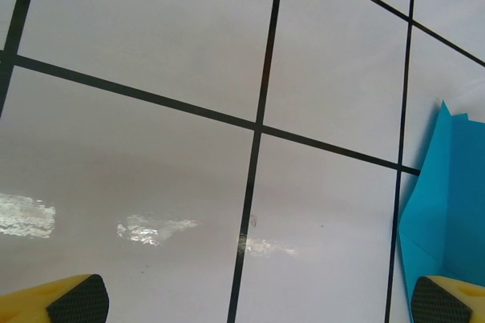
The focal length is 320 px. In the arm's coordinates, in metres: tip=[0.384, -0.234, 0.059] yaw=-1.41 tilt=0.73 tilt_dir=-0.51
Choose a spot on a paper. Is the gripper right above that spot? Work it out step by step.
Paper: pixel (457, 219)
Where the gripper would land: (203, 263)
Error right in the image: about 0.173 m
Error up in the image: about 0.015 m
Image right, in the arm's axes = (cos(yaw), sin(yaw)) = (cos(-1.41), sin(-1.41)) = (0.160, -0.987)
Image up, in the arm's axes = (-sin(yaw), cos(yaw)) = (0.987, 0.160)
Move = error right * image right + error up * image up = 0.173 * (0.160, -0.987) + 0.015 * (0.987, 0.160) = (0.042, -0.168) m
Target = tip + move = (0.384, -0.234) + (0.042, -0.168) = (0.426, -0.402) m
Length of the move = sqrt(0.042^2 + (-0.168)^2) = 0.173 m
Lined up (within 0.02 m)? 0.173 >= 0.02, so no
